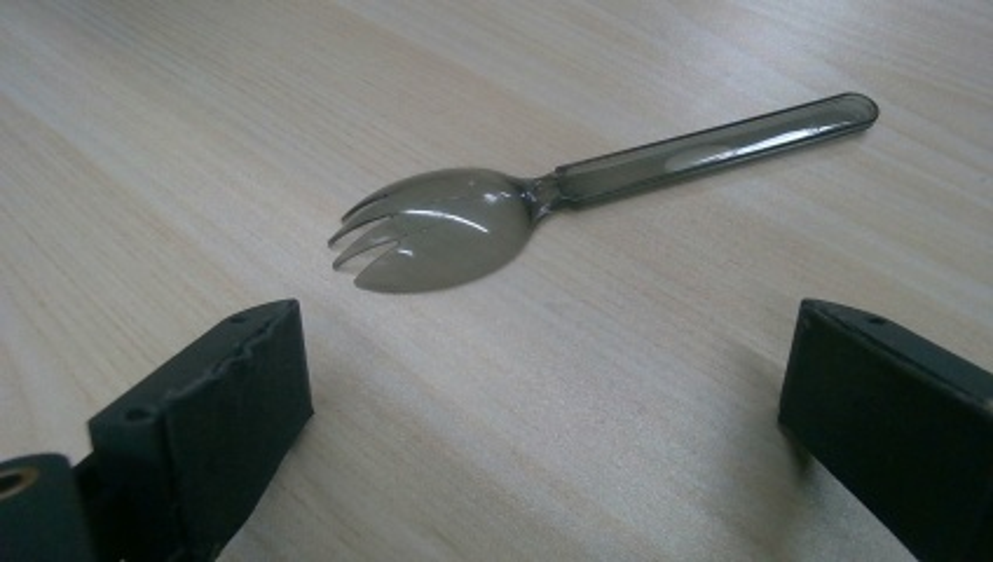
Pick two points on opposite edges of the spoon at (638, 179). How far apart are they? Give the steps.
Actual span ~ 13.8 cm
Edge pixels: (340, 254), (874, 120)
Span in the image = sqrt((874 - 340)**2 + (254 - 120)**2) = 551 px
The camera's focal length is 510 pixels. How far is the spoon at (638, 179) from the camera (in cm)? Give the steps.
Distance from the camera = focal length * actual span / span in the image = 510 * 13.8 / 551 = 12.8 cm
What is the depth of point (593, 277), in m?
0.114
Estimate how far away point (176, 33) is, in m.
0.150
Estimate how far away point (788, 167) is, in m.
0.128
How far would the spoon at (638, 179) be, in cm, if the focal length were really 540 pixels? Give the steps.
Distance from the camera = focal length * actual span / span in the image = 540 * 13.8 / 551 = 13.5 cm
